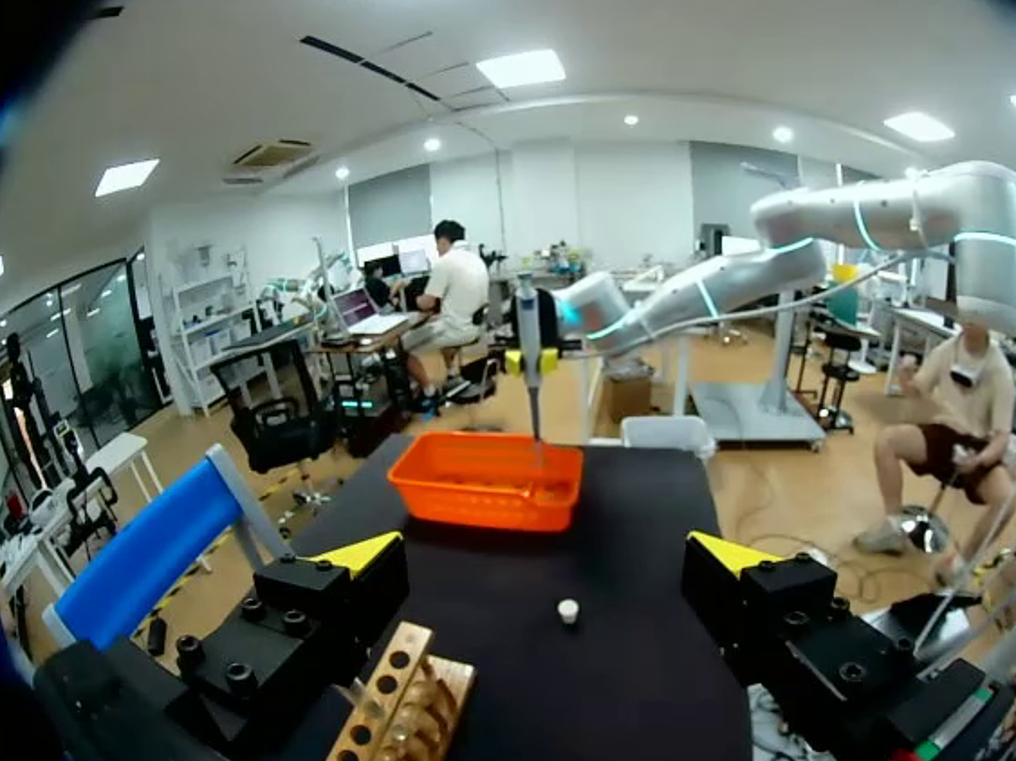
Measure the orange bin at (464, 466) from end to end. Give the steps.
Physical size: about 31.8 cm
Edges: (388, 473), (577, 486)
Apparent size = sqrt((577 - 388)^2 + (486 - 473)^2) = 189 px
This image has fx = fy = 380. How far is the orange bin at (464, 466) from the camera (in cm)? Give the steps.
Distance from the camera = focal length * physical size / apparent size = 380 * 31.8 / 189 = 63.9 cm
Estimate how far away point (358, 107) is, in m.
2.344
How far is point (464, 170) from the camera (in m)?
4.792
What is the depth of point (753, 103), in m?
2.394
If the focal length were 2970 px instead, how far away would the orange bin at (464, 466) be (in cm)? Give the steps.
Distance from the camera = focal length * physical size / apparent size = 2970 * 31.8 / 189 = 499.7 cm
